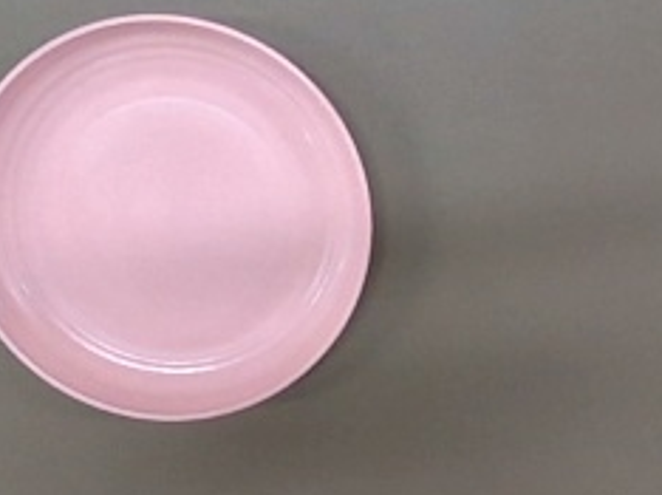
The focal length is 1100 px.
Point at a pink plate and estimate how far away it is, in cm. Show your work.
Location: (162, 190)
Edges: (162, 15), (162, 420)
Size in the image = 420 - 15 = 405 px
Actual size ≈ 19.7 cm
Distance = focal length · actual size / size in the image = 1100 · 19.7 / 405 = 53.5 cm
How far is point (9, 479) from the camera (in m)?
0.575
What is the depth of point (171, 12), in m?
0.520
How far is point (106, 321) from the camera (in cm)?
55.1
